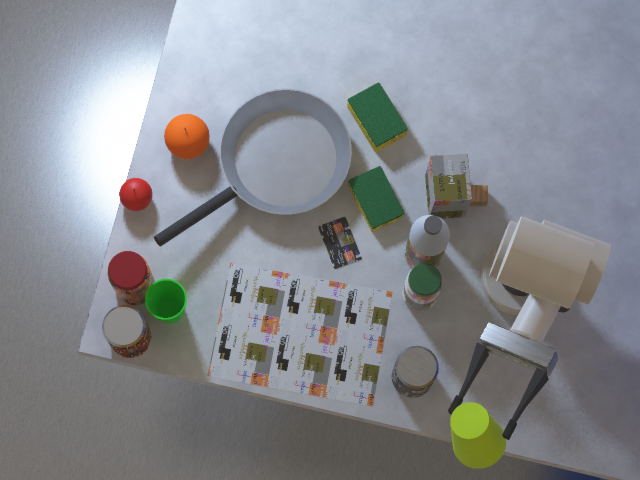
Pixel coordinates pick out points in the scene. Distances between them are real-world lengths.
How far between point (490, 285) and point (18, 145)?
55.22 inches

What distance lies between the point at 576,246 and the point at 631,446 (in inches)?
23.47

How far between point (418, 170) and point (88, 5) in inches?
49.73

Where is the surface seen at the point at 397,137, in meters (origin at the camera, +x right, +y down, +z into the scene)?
(0.142, -0.188, 2.662)

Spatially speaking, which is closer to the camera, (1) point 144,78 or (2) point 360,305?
(2) point 360,305

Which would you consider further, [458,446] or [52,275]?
[52,275]

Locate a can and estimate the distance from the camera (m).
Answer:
(126, 331), 2.475 m

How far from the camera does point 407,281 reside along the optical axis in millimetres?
2508

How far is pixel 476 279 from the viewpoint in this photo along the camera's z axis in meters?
2.619

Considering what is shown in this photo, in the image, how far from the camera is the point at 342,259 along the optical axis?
8.611 ft

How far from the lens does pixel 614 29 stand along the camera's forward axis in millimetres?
2745

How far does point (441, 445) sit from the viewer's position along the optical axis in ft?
10.888

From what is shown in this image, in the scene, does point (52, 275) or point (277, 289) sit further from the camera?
point (52, 275)

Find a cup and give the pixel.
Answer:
[166, 300]

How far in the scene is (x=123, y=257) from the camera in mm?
2487

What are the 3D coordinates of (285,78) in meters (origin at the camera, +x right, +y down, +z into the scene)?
(-0.064, -0.301, 2.712)

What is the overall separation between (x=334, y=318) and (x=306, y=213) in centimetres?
20.1

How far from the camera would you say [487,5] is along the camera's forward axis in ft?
9.036

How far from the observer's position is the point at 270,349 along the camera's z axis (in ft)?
8.471
